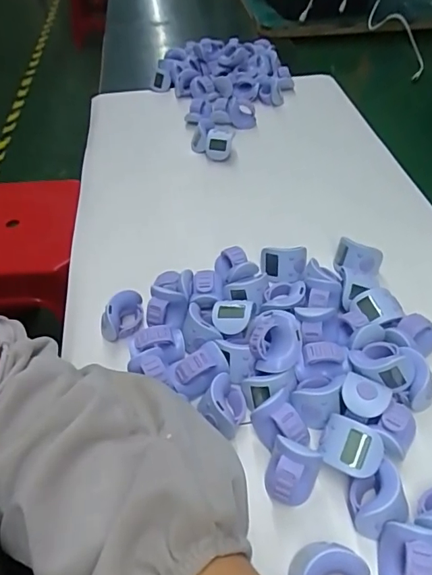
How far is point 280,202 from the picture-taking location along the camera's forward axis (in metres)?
0.790

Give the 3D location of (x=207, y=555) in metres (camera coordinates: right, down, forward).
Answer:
(-0.004, 0.114, 0.199)

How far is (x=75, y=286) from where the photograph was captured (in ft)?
3.234

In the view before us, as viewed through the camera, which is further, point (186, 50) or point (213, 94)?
point (186, 50)

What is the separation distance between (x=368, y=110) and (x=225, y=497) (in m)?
0.981

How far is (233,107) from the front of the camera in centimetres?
59.0

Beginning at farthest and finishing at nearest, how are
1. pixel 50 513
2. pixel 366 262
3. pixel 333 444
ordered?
pixel 366 262, pixel 333 444, pixel 50 513

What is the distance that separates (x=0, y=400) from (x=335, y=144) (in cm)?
58.5

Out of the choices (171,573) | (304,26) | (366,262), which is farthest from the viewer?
(304,26)

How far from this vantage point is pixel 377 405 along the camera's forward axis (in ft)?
0.964

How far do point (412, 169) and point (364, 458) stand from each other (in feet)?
3.463

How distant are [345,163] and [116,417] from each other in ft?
1.890

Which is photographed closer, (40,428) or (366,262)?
(40,428)

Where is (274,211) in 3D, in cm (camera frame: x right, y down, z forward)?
(10.2, -13.3, 81.2)

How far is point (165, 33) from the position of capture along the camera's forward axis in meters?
0.940

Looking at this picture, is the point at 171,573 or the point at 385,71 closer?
the point at 171,573

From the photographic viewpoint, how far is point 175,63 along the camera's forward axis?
2.269ft

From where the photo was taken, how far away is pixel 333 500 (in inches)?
11.22

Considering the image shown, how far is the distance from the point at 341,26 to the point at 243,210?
1.238 feet

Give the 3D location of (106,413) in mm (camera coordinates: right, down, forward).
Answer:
(-59, 68, 250)

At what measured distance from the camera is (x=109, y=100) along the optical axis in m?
0.726

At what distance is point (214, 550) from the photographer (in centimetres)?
20.1

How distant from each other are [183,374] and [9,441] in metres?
0.117
